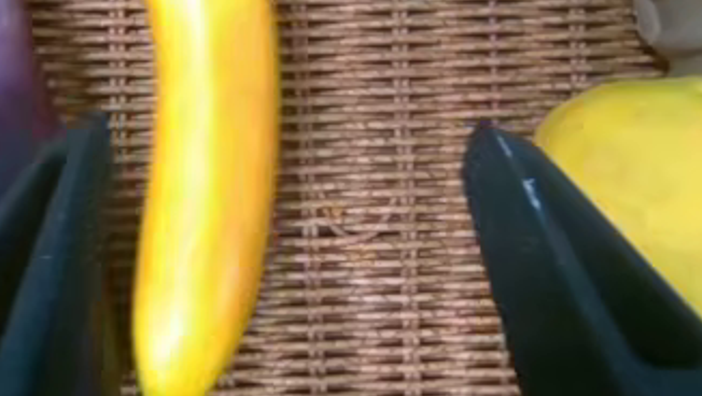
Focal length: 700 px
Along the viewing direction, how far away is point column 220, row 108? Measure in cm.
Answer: About 16.6 centimetres.
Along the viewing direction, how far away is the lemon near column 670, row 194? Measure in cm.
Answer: About 16.5 centimetres.
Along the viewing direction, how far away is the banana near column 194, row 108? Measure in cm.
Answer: About 16.5 centimetres.
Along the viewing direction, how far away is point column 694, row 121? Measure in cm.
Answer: About 16.7 centimetres.
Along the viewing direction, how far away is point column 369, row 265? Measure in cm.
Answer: About 21.3 centimetres.
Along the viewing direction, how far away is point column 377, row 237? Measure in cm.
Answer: About 21.3 centimetres.
